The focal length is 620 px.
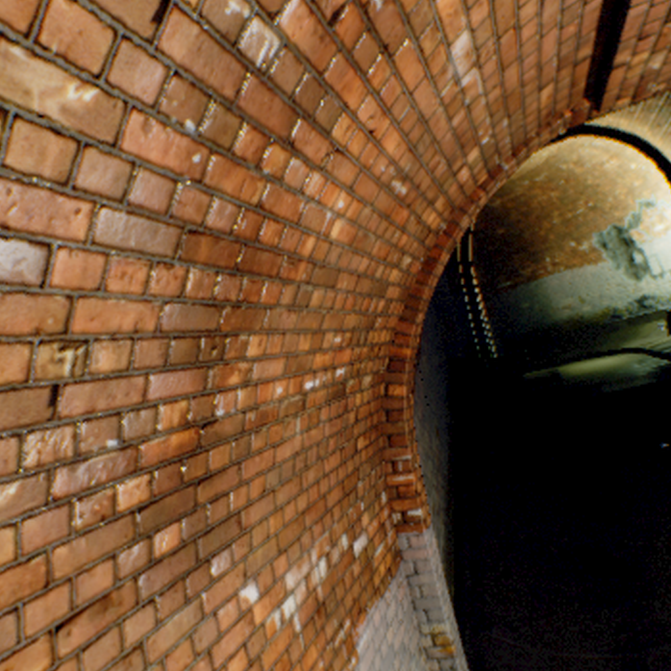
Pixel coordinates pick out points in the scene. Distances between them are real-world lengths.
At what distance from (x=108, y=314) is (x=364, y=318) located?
6.93ft

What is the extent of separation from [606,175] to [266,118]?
15.3 meters

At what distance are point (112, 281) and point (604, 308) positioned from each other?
17079mm

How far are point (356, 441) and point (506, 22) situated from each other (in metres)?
2.20

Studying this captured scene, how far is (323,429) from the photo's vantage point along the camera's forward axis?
3.05 metres

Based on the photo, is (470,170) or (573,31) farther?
(470,170)

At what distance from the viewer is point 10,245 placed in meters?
1.05

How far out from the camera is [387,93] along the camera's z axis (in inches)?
83.9

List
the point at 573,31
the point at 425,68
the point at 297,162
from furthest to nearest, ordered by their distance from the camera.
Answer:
the point at 573,31 → the point at 425,68 → the point at 297,162

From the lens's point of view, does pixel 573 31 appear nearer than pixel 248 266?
No

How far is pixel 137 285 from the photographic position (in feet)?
4.64

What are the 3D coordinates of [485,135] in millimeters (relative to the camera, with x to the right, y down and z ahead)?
(761, -992, 3342)

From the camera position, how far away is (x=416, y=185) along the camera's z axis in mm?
3023

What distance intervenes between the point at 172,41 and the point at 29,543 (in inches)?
40.2

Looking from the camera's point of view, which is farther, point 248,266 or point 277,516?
point 277,516

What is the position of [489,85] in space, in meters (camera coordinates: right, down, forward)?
(0.65, -1.04, 2.81)

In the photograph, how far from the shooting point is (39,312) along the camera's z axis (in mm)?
1159

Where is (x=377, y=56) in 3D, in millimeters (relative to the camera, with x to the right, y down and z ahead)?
(119, -789, 1921)

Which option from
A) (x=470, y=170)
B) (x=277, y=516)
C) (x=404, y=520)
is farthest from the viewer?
(x=404, y=520)

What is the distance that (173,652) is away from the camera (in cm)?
169

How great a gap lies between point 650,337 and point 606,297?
257 centimetres

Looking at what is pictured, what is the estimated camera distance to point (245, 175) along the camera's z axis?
1661 mm

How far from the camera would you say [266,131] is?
1.65 m
